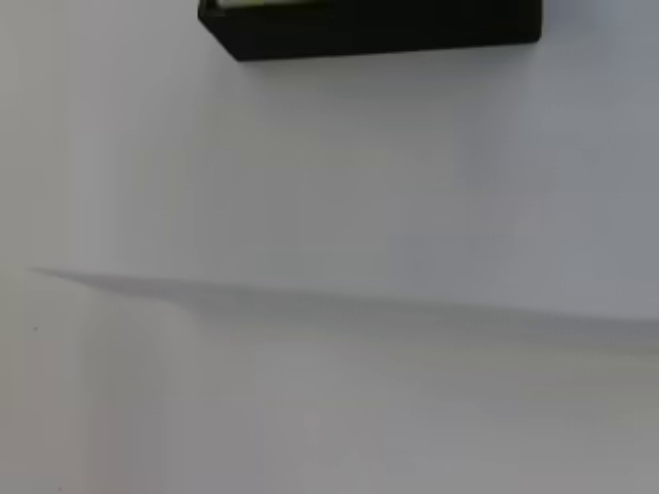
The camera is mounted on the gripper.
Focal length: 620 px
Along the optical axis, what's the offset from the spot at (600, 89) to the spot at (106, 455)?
13 centimeters.
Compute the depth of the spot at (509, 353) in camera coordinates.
30 centimeters.
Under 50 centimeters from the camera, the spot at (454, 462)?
Yep.
